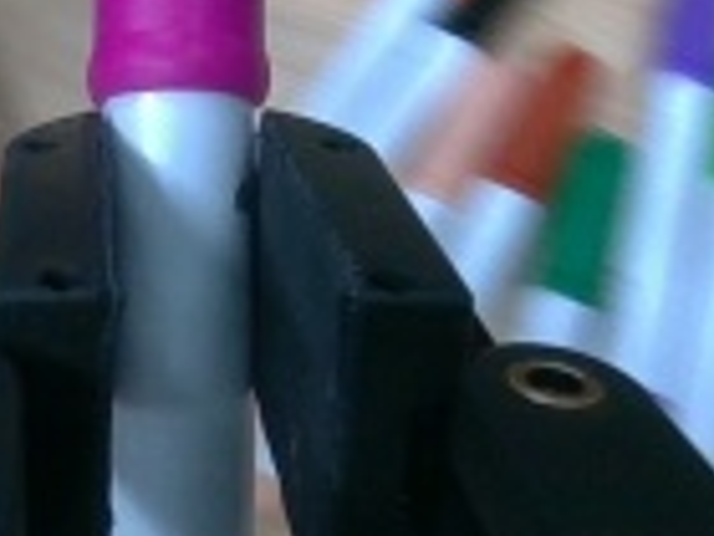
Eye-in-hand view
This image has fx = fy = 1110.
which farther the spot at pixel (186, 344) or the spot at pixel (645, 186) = spot at pixel (645, 186)
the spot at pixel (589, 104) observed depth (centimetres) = 31.6
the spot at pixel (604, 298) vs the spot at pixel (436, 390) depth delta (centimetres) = 20.5
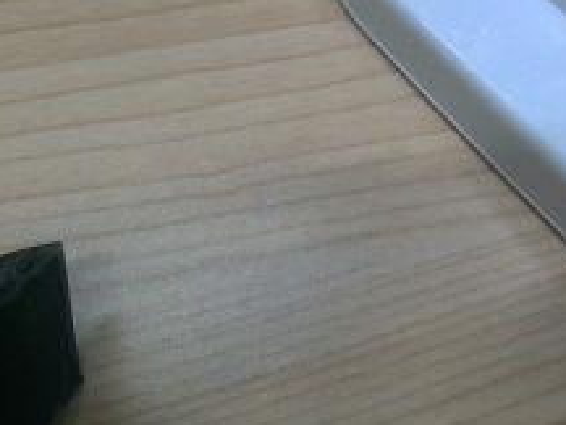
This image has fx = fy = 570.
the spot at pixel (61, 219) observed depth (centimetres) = 11.4
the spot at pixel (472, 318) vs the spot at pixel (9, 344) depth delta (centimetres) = 3.2
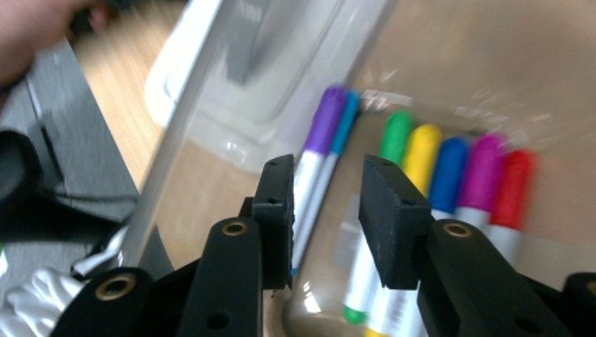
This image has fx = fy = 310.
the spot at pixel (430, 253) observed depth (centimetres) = 6.8
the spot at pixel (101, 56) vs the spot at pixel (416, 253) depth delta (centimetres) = 24.8
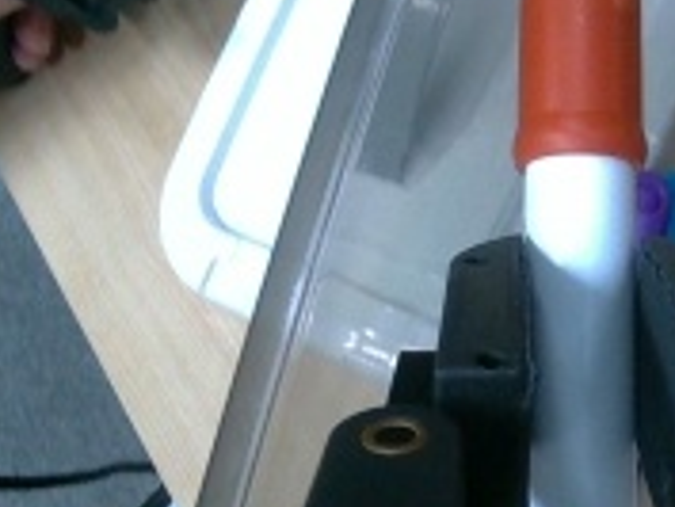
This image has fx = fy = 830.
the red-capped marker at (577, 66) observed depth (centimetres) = 9.6
